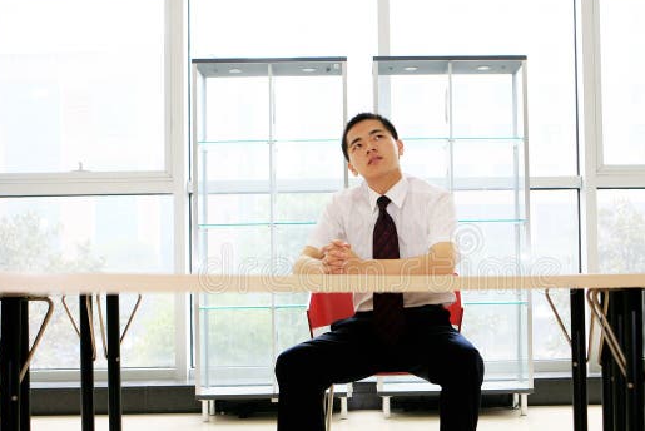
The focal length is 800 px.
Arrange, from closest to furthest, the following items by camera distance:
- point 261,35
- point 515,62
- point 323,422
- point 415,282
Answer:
point 415,282 < point 323,422 < point 515,62 < point 261,35

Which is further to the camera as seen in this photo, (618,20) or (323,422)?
(618,20)

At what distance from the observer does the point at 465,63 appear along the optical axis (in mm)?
4716

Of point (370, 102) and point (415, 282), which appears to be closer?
point (415, 282)

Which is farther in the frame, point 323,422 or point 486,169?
point 486,169

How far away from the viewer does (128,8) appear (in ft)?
18.2

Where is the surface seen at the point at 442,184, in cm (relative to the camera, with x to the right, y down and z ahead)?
(72, -18, 474)

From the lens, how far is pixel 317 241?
9.52ft

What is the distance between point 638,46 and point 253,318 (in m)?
3.16

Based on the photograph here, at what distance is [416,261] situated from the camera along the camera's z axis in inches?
86.7

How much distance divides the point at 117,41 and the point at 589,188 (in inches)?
130

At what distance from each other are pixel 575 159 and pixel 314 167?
184 cm

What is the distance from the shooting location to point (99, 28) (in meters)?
5.56

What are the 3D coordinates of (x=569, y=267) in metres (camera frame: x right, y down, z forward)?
(1.69, 0.35, 5.33)

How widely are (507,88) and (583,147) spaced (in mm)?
831

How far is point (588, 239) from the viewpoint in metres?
5.16

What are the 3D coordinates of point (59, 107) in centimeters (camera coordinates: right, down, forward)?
(-174, -71, 550)

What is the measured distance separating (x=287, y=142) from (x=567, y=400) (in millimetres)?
2358

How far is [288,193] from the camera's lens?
15.7 feet

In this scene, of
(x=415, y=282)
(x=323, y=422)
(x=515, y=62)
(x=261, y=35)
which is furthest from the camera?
(x=261, y=35)

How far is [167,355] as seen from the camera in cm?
537

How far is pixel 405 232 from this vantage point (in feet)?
9.54

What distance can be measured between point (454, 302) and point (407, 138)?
2.05m
